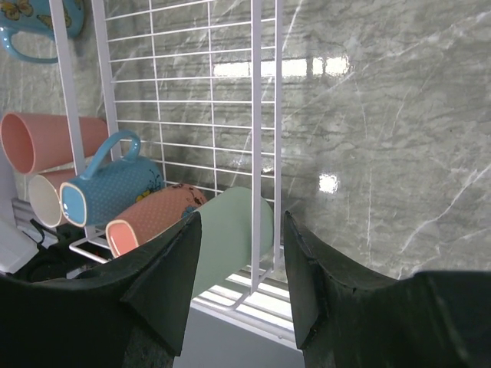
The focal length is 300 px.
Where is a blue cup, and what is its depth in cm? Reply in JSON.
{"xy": [97, 195], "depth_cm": 34.0}
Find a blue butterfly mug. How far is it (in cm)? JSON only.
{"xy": [21, 15], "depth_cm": 40.4}
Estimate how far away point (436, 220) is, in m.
0.300
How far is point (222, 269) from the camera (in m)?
0.267
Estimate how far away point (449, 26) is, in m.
0.262
